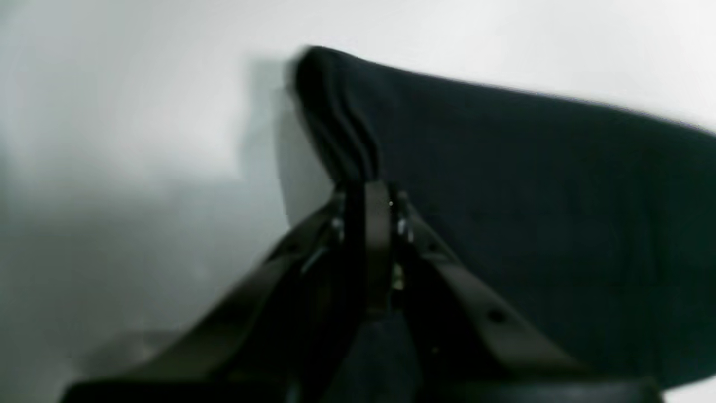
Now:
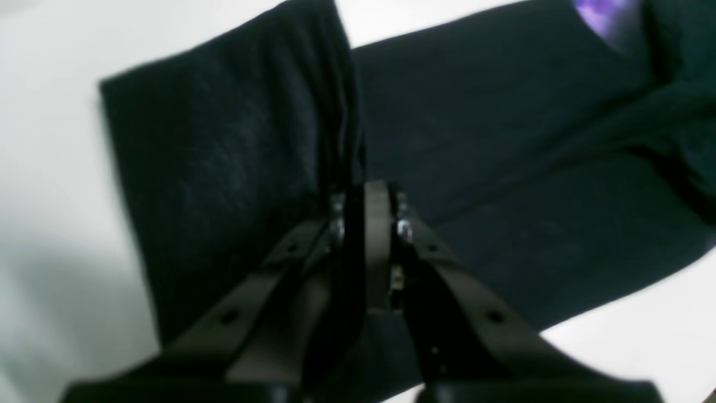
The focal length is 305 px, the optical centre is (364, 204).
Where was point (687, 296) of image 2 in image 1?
out of view
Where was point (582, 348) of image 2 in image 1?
out of view
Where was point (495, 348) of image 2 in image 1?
on the gripper
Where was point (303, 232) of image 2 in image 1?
on the gripper
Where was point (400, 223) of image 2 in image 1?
on the gripper
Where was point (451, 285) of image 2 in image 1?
on the gripper
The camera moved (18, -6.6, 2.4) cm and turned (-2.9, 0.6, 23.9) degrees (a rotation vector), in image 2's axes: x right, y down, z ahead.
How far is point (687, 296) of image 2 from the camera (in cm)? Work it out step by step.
In image 1: out of view, so can't triangulate
Depth ≈ 16.4 cm
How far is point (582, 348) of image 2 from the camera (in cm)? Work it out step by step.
In image 1: out of view, so can't triangulate
Depth ≈ 15.8 cm
